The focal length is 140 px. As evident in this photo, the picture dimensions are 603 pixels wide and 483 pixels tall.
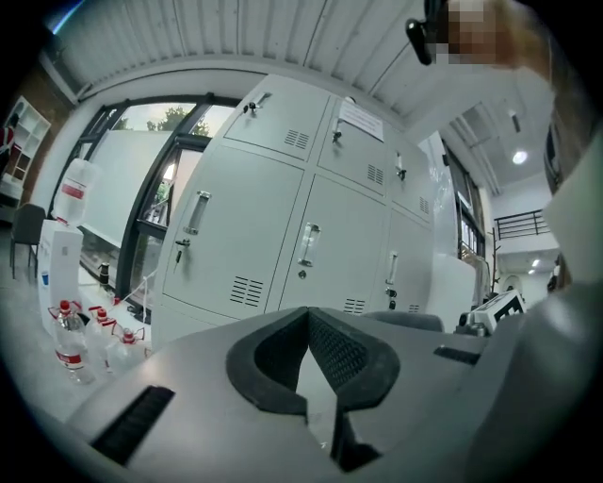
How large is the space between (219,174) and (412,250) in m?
0.668

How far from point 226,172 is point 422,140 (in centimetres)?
182.3

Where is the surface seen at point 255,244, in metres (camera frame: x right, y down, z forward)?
(-0.114, 0.011, 0.326)

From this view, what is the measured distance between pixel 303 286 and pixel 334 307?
0.106 meters

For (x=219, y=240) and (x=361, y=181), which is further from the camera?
(x=361, y=181)

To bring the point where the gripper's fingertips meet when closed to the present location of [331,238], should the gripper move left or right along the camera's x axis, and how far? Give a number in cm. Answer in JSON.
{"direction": "right", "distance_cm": 6.5}

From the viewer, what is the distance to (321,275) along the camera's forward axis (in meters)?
0.358

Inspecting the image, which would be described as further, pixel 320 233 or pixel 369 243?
pixel 369 243

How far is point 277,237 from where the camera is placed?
341mm

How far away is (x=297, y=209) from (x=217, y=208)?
20.0cm

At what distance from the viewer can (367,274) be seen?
1.286 ft

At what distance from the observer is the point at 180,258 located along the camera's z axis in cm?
27.7

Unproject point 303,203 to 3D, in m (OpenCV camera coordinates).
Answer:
(0.000, -0.096, 0.366)

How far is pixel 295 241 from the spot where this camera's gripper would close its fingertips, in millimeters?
247

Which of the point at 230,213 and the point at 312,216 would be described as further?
the point at 312,216

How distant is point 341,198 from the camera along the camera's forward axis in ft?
1.299

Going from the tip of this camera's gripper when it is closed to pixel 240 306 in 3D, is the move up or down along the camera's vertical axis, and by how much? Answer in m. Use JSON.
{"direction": "down", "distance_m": 0.103}

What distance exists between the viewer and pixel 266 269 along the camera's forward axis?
1.071ft

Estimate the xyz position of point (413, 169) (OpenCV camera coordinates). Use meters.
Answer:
(0.496, -0.322, 0.514)

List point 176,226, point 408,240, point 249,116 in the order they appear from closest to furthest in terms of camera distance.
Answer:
point 176,226 < point 249,116 < point 408,240

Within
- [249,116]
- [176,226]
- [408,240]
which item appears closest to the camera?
[176,226]

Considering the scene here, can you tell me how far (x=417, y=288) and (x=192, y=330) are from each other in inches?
29.04

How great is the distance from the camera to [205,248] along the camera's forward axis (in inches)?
11.65

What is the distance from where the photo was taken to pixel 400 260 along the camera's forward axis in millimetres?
432

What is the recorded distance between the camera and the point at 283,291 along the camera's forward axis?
0.331 m

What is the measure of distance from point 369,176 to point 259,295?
492 millimetres

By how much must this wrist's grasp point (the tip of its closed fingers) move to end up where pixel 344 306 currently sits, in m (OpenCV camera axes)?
(0.103, 0.129, 0.253)
